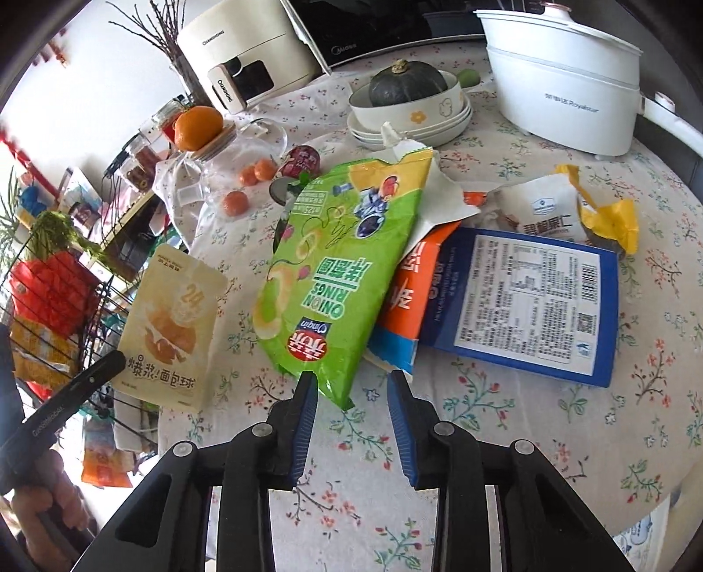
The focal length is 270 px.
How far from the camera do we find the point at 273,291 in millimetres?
217

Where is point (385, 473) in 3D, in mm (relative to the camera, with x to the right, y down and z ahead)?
(20, 106, 152)

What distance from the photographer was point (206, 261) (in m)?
0.355

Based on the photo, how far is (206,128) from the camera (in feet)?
0.907

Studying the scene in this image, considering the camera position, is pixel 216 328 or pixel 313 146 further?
pixel 313 146

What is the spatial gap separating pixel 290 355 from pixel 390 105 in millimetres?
278

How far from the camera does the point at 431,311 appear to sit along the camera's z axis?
166mm

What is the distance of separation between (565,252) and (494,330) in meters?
0.074

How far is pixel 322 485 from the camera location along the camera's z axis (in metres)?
0.160

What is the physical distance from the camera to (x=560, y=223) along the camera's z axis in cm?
15.2

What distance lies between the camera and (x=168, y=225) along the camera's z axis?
636mm

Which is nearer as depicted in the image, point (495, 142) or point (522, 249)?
point (522, 249)

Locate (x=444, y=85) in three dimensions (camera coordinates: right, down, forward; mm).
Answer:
(107, -263, 223)

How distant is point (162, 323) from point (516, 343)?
277 millimetres

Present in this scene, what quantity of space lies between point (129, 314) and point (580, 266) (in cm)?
34.6

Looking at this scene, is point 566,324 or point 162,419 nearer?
point 566,324

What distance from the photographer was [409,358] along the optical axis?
0.485 ft

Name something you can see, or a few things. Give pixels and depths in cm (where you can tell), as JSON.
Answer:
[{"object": "white-and-yellow wrapper", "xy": [549, 211], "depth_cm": 15.1}, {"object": "blue packet", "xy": [527, 308], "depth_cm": 13.8}, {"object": "floral tablecloth", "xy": [505, 423], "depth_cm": 13.9}, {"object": "white pot", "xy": [567, 83]}, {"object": "squash", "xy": [407, 84], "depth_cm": 22.0}, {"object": "orange wrapper", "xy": [402, 303], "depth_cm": 15.3}]
